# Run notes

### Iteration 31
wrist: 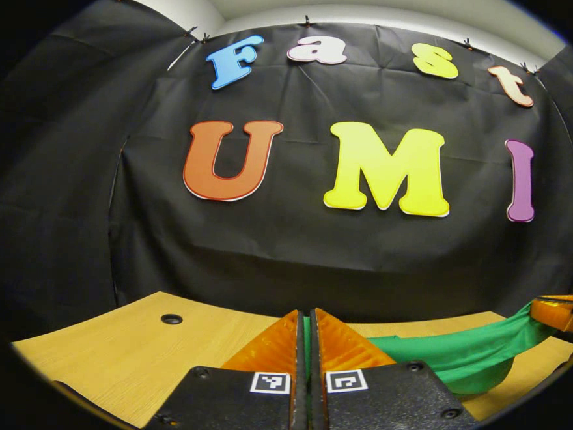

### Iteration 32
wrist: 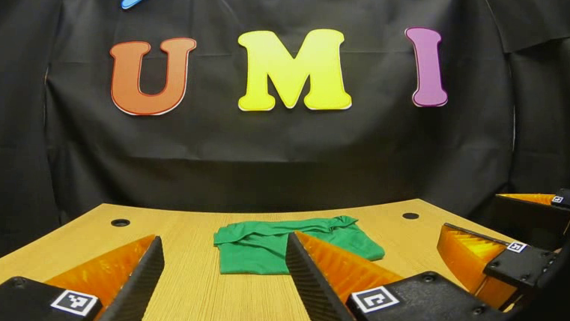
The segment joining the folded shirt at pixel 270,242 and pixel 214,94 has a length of 491 millimeters.
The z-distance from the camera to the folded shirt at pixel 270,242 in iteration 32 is 527 millimeters.
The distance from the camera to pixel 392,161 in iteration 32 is 750 millimeters.
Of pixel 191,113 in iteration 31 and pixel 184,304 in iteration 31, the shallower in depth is pixel 184,304 in iteration 31.
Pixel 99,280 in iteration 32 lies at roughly 75 millimeters from the camera.
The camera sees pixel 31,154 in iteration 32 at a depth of 447 millimeters.
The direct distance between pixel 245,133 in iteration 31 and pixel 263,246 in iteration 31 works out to 387 millimeters.
